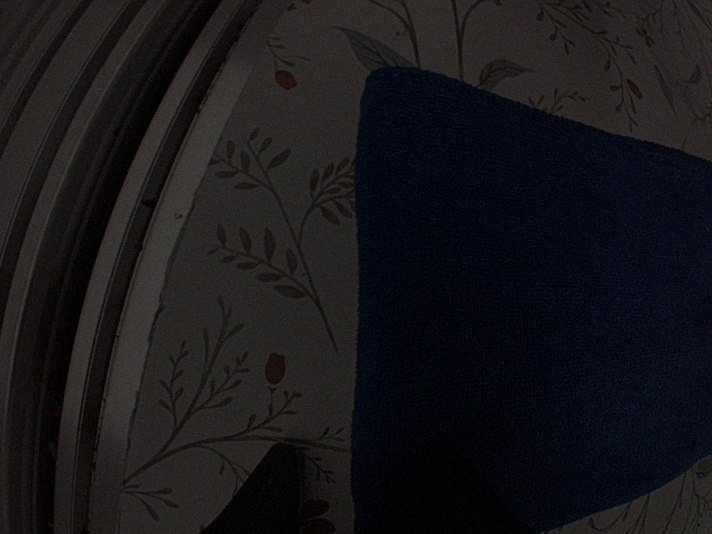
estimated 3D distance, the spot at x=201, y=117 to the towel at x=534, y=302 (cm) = 11.9
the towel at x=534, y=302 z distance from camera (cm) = 9.9
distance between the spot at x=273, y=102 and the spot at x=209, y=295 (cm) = 6.1
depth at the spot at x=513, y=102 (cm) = 11.1
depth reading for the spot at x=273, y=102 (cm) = 10.8
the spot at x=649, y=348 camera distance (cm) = 10.4
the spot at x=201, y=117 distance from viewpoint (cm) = 11.3
